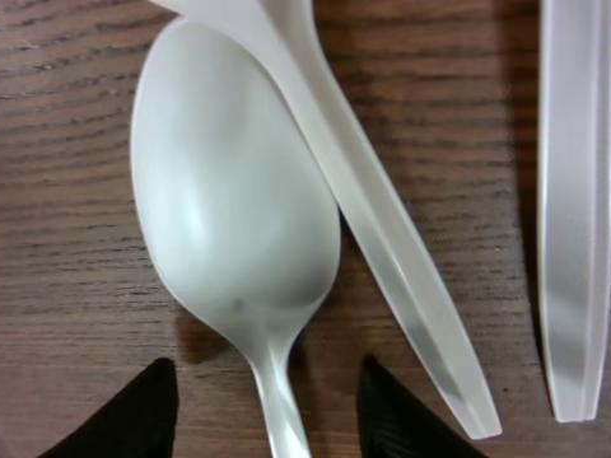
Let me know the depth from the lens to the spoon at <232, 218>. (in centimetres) 7.0cm
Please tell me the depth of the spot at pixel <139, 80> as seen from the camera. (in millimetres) 67mm
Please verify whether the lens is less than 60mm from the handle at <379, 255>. No
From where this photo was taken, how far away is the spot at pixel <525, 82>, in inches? 2.6in
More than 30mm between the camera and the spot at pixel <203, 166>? Yes
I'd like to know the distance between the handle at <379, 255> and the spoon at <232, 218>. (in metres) 0.030m
